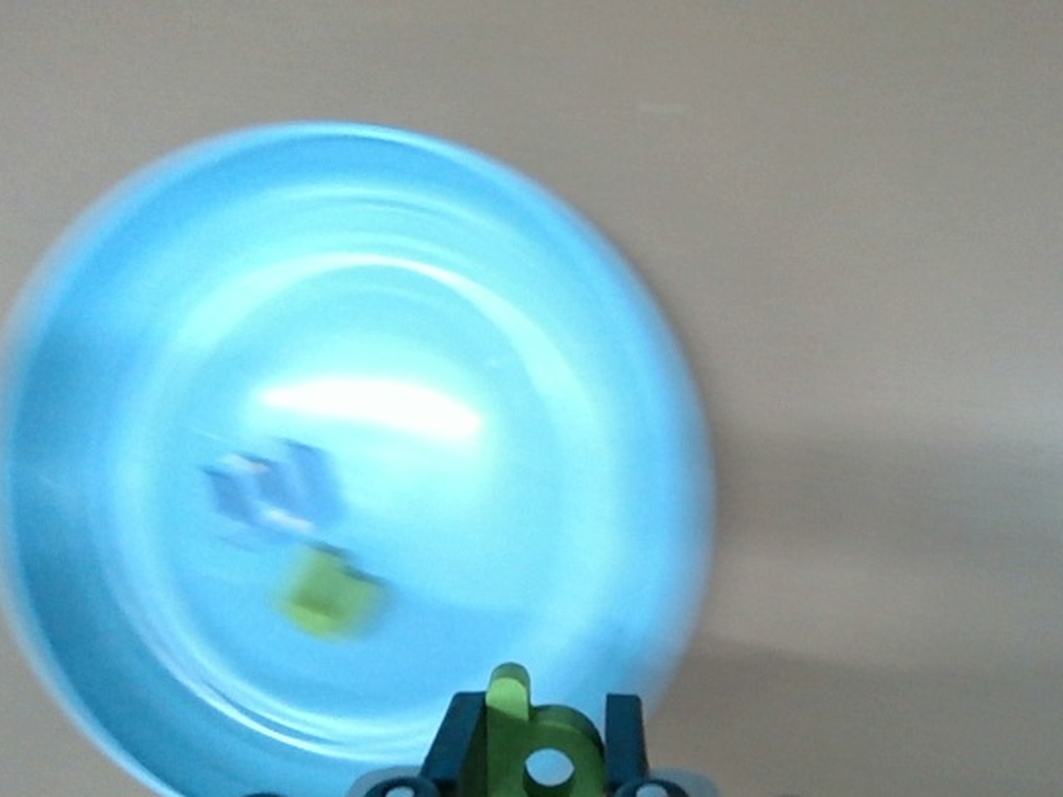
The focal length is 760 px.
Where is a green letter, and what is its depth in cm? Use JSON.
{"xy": [331, 594], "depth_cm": 22.3}
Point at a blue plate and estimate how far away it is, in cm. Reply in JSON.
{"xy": [586, 353], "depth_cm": 20.5}
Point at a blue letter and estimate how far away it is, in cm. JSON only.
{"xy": [263, 488], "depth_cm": 22.5}
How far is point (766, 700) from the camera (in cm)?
22.2
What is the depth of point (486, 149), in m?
0.22
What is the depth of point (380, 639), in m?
0.22
